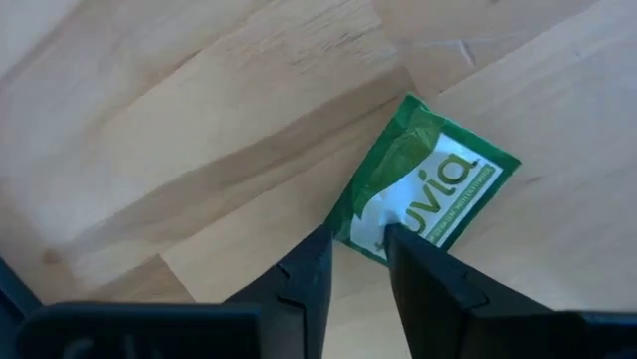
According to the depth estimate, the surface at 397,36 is nine centimetres from the camera.
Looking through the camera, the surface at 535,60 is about nine centimetres away.
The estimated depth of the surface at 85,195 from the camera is eleven centimetres.
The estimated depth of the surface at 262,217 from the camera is eleven centimetres.
